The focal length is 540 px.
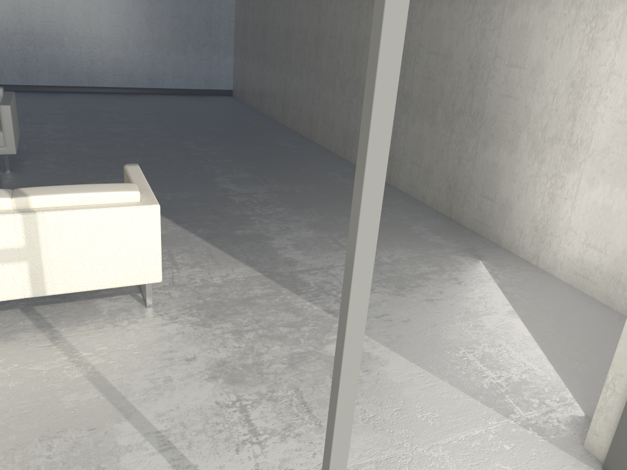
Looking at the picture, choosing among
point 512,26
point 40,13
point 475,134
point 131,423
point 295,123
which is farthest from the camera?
point 40,13

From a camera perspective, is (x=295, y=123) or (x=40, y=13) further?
(x=40, y=13)

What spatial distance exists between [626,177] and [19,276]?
3.35m

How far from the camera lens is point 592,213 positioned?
135 inches

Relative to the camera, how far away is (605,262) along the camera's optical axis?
338 cm

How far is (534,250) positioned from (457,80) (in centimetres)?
156

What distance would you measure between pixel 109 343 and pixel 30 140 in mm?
4333

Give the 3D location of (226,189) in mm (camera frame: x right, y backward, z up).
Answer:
(-791, -4959, 417)

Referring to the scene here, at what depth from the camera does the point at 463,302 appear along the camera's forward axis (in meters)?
3.29

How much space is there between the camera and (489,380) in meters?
2.57

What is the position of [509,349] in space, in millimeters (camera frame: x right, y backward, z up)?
(1024, -2843, -598)

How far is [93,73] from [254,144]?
4157 millimetres

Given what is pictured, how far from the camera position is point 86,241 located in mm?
2645

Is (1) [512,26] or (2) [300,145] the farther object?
(2) [300,145]

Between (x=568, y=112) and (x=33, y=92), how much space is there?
8.36 m

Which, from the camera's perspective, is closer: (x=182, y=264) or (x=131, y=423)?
(x=131, y=423)

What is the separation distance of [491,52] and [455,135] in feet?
2.38

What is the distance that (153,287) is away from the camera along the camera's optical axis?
3151mm

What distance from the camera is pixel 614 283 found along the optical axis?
132 inches

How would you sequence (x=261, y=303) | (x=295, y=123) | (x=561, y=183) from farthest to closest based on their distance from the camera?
(x=295, y=123)
(x=561, y=183)
(x=261, y=303)

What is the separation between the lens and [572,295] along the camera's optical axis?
138 inches

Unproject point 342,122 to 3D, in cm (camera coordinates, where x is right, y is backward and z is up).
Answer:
(34, -637, 133)

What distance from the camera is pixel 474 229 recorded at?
14.6 feet
